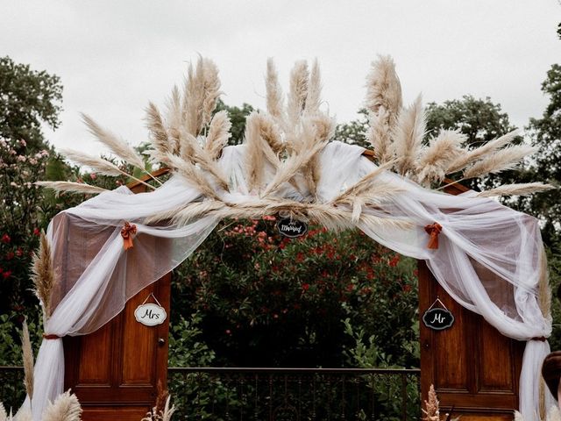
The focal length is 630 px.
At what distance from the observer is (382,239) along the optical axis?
17.0 ft

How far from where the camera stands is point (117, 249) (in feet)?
16.9

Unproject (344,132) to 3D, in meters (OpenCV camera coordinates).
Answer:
(1.53, -1.89, 15.28)

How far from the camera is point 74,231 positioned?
5199 millimetres

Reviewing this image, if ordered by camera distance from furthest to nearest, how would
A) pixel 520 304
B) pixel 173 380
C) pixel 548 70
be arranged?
pixel 548 70 > pixel 173 380 > pixel 520 304

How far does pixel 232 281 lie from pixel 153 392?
3406 mm

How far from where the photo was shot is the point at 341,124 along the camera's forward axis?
15.4 meters

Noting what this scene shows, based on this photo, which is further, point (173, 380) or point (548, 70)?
point (548, 70)

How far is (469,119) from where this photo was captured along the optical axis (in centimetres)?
1482

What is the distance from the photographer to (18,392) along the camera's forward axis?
282 inches

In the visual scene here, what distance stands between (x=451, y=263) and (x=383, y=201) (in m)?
0.75

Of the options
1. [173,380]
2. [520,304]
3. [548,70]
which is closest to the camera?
[520,304]

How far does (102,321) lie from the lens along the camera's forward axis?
201 inches

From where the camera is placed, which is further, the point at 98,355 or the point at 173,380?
the point at 173,380

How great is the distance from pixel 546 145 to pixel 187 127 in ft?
34.1

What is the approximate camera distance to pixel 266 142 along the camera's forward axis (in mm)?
5223

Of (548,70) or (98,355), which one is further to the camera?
(548,70)

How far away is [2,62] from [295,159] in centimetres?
1322

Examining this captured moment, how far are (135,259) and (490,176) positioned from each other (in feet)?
35.6

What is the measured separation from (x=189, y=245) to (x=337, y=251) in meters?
3.65

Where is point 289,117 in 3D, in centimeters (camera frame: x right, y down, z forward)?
(8, -77, 531)

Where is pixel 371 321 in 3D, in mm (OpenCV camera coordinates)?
(1239, 1514, 8656)

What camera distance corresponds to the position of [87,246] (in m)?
5.21
